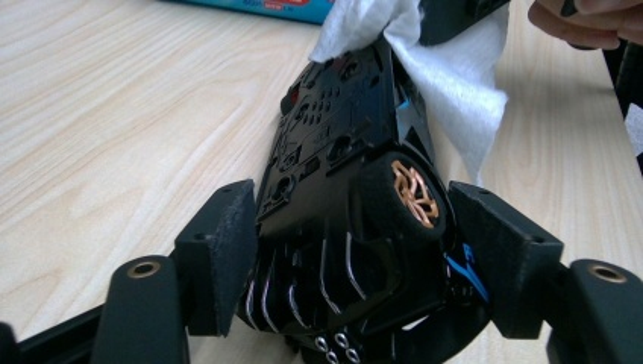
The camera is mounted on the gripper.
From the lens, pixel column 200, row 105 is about 179 millimetres away.
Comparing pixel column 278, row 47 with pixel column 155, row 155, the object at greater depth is pixel column 278, row 47.
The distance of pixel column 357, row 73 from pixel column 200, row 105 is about 108 millimetres.
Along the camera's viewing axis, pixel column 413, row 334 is 75 millimetres out.
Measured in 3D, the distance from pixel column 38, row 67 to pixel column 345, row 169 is 198 millimetres.
